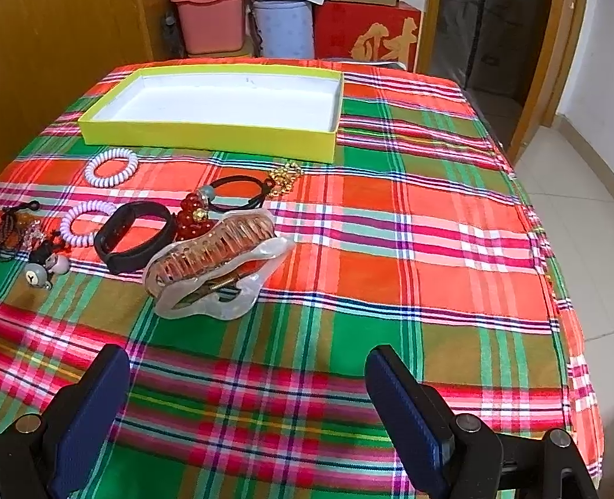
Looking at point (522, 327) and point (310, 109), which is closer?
point (522, 327)

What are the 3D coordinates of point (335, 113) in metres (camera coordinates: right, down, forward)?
(0.035, -0.152, 0.382)

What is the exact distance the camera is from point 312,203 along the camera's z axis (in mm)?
288

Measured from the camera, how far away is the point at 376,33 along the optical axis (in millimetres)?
1096

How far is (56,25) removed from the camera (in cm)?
58.7

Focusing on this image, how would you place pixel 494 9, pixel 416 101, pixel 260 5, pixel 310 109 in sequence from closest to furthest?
1. pixel 310 109
2. pixel 416 101
3. pixel 260 5
4. pixel 494 9

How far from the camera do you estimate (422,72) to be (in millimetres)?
1316

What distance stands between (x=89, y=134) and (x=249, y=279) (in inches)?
10.79

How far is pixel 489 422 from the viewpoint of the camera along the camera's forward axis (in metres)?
0.179

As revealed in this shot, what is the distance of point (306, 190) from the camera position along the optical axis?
0.299 metres

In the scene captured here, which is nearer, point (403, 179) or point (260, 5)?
point (403, 179)

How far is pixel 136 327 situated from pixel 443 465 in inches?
7.73

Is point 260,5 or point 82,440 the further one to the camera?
point 260,5

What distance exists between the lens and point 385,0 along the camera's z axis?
39.81 inches

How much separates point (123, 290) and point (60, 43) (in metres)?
0.838

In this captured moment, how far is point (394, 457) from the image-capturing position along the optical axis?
16.6 cm

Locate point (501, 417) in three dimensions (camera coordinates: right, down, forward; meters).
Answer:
(0.126, 0.101, 0.181)

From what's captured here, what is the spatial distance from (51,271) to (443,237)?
306mm

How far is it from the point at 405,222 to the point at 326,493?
20.4 centimetres

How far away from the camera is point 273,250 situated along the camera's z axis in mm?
202

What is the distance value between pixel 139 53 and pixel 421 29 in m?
0.985

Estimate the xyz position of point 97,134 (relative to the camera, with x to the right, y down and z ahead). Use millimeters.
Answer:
(-223, -129, 326)

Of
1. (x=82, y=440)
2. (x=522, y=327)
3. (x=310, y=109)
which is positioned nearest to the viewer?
(x=82, y=440)
